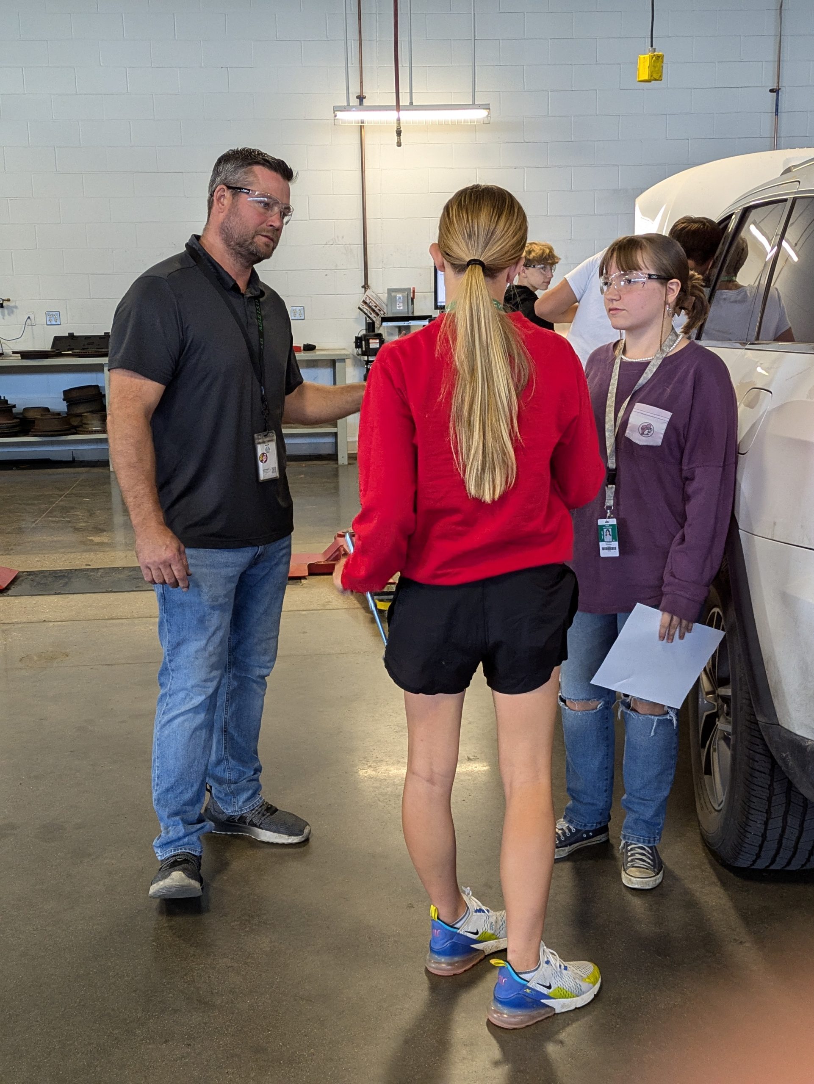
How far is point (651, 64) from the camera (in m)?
7.918
